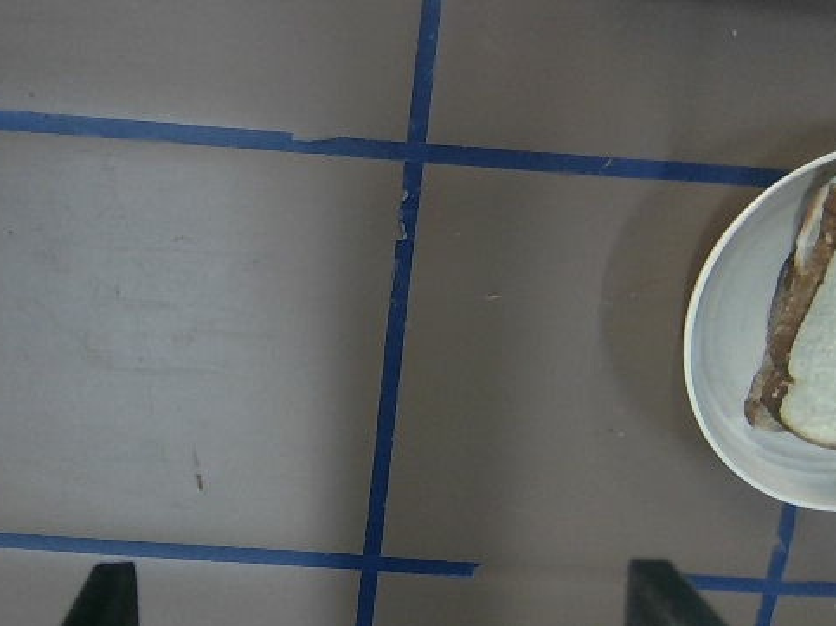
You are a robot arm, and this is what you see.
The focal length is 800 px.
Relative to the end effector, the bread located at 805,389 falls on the right.
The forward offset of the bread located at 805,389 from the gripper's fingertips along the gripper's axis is 0.262m.
